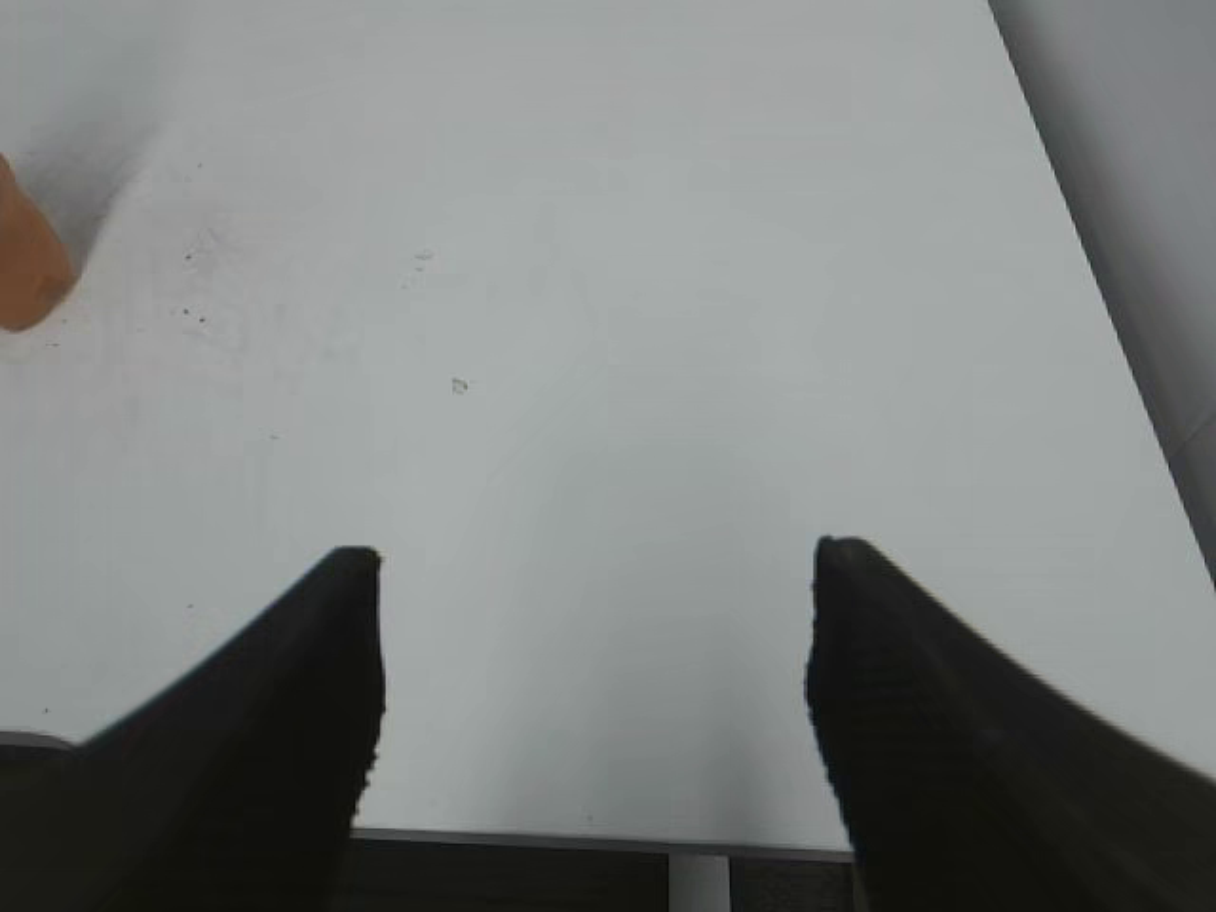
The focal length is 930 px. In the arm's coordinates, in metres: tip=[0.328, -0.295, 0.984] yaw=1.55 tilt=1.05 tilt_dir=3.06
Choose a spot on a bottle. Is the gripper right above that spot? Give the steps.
Bottle: pixel (35, 266)
Where the gripper would land: (523, 901)
Offset right in the picture ~ -0.221 m
Offset up in the picture ~ 0.248 m
Picture right, in the arm's axes = (cos(yaw), sin(yaw)) = (cos(1.55), sin(1.55)) = (0.021, 1.000)
Picture up, in the arm's axes = (-sin(yaw), cos(yaw)) = (-1.000, 0.021)
Move = offset right * picture right + offset up * picture up = -0.221 * (0.021, 1.000) + 0.248 * (-1.000, 0.021) = (-0.253, -0.216) m
Target = tip + move = (0.328, -0.295) + (-0.253, -0.216) = (0.075, -0.511) m
Length of the move = sqrt((-0.253)**2 + (-0.216)**2) = 0.333 m
Lined up (within 0.02 m)? 0.333 >= 0.02, so no
